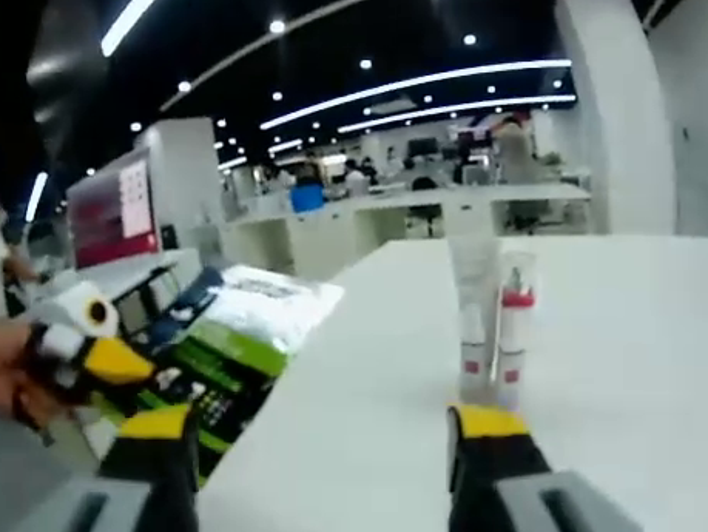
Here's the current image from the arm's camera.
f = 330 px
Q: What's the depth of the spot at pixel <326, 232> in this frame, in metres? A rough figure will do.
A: 2.99 metres
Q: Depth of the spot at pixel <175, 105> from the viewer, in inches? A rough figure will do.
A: 154 inches
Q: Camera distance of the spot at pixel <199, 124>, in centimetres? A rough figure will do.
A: 435 centimetres
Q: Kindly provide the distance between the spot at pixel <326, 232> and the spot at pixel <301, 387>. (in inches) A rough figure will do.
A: 103 inches
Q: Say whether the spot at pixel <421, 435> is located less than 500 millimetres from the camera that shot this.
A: Yes
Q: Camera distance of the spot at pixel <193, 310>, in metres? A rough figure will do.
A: 0.20 metres
